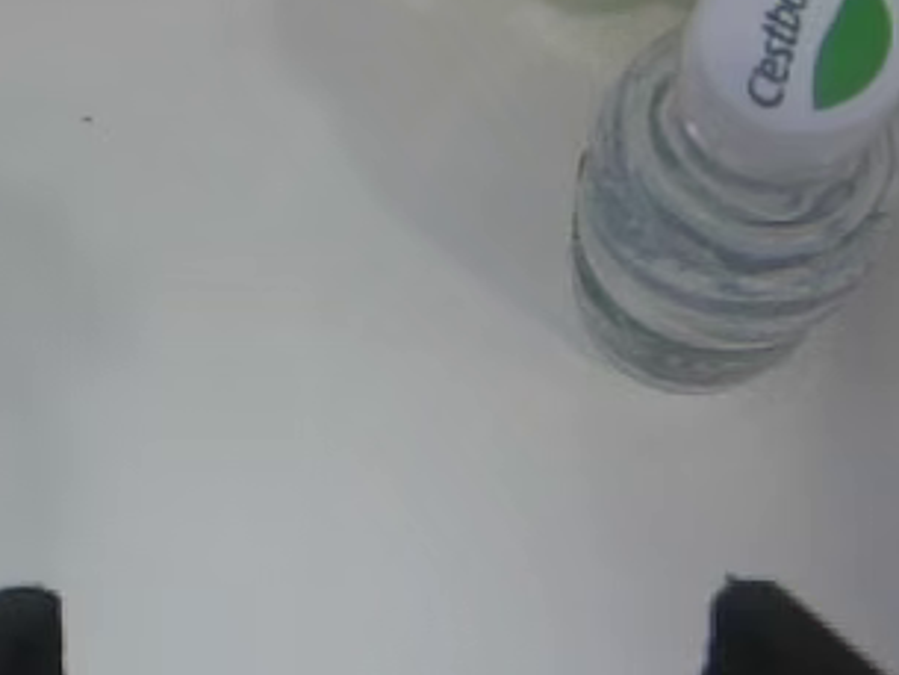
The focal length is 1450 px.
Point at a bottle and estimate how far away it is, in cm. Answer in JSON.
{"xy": [741, 169], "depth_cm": 22.1}
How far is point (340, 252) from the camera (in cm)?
39.4
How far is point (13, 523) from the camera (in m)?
0.393
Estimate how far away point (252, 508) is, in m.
0.384
